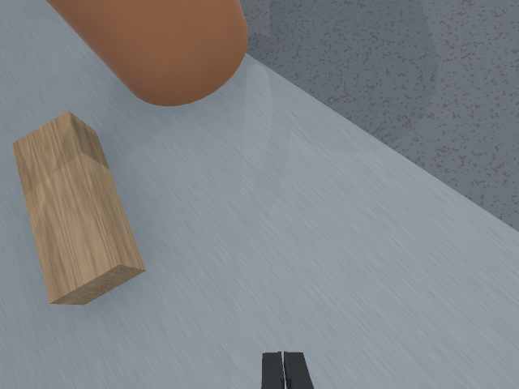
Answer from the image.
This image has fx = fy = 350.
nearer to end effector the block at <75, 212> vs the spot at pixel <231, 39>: block at <75, 212>
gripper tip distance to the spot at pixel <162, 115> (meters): 0.157
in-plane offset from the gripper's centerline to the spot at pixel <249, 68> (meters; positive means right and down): [-0.013, -0.121]
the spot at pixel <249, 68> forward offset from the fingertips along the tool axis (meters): 0.110
